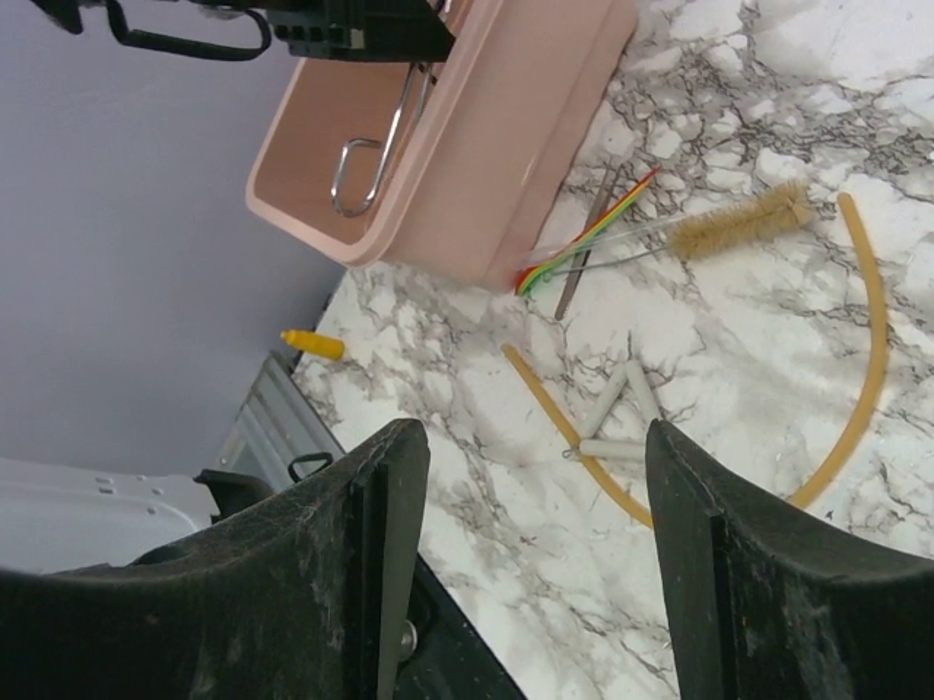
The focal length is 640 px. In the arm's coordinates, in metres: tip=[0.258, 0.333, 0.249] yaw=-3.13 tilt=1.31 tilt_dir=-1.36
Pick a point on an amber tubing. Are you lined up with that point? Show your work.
Amber tubing: pixel (628, 503)
Where the gripper would land if lowered straight down: (821, 521)
Offset right in the picture ≈ -0.111 m
Offset up in the picture ≈ 0.018 m
Picture right, in the arm's axes = (cos(yaw), sin(yaw)) = (cos(-3.13), sin(-3.13)) = (-1.000, -0.012)
Picture up, in the arm's axes = (-sin(yaw), cos(yaw)) = (0.012, -1.000)
Move = offset right × picture right + offset up × picture up = -0.111 × (-1.000, -0.012) + 0.018 × (0.012, -1.000) = (0.111, -0.017) m
New position = tip + move = (0.258, 0.333) + (0.111, -0.017) = (0.369, 0.316) m
Length of the move = √(0.111² + (-0.017)²) = 0.112 m
Lined up (within 0.02 m)? 0.112 ≥ 0.02, so no
